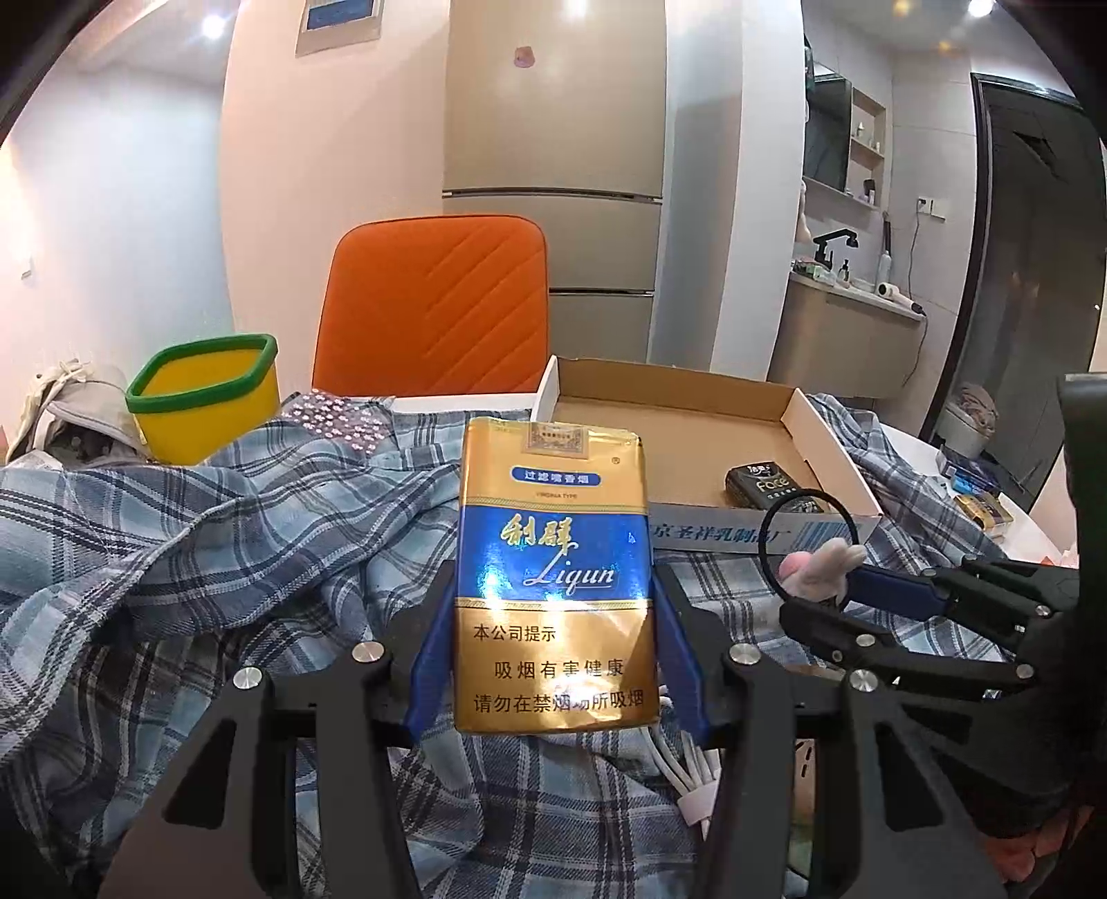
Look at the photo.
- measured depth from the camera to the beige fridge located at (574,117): 71.7 cm.
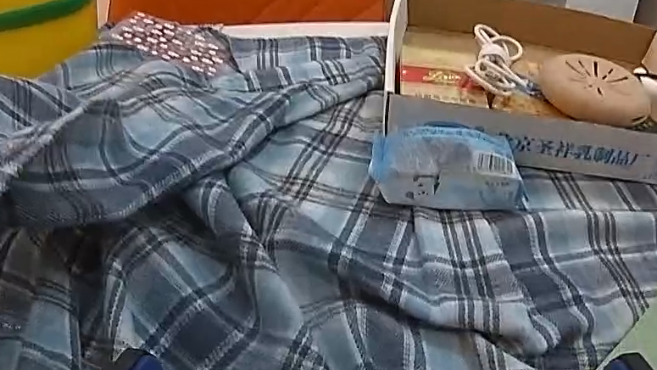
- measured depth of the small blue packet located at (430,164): 25.9 cm.
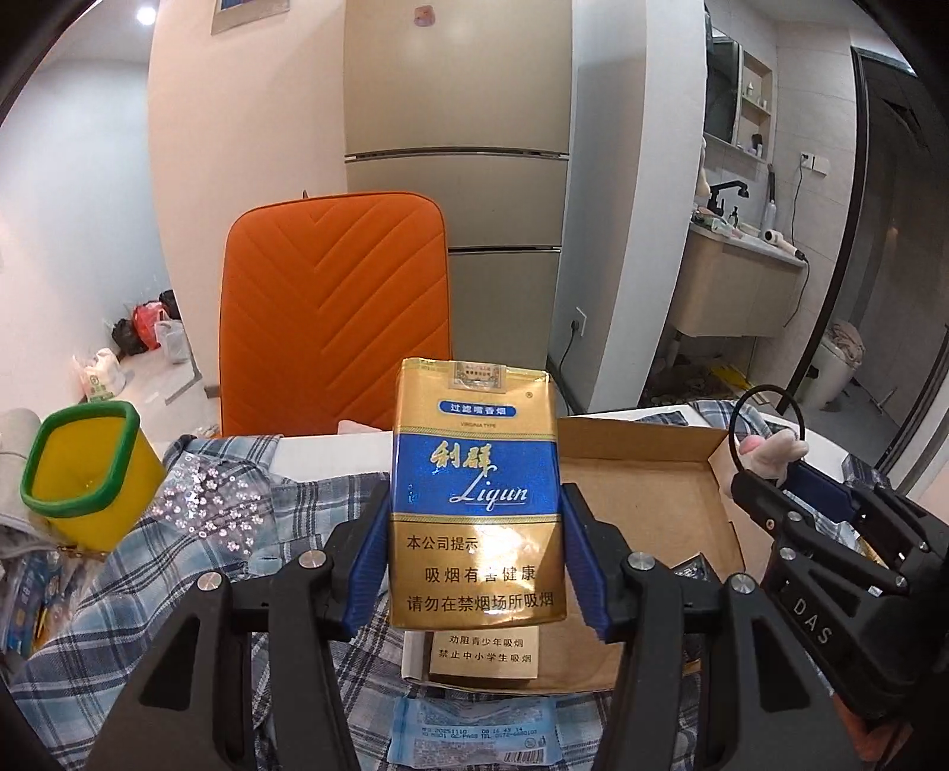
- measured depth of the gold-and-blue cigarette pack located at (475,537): 10.0 cm.
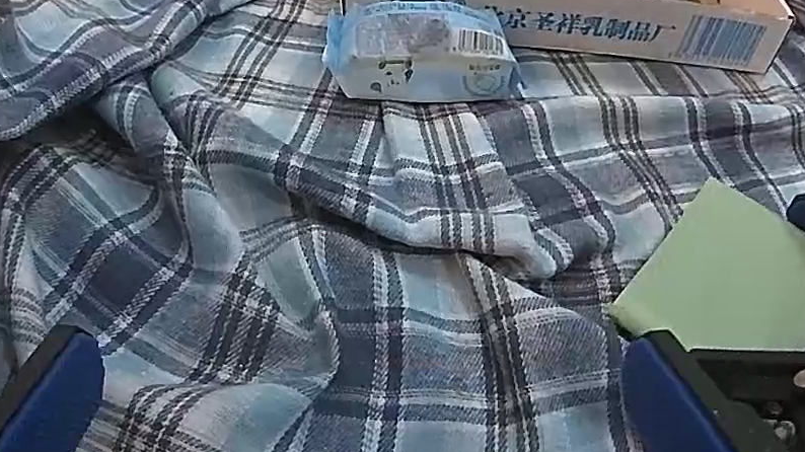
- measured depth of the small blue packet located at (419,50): 24.6 cm.
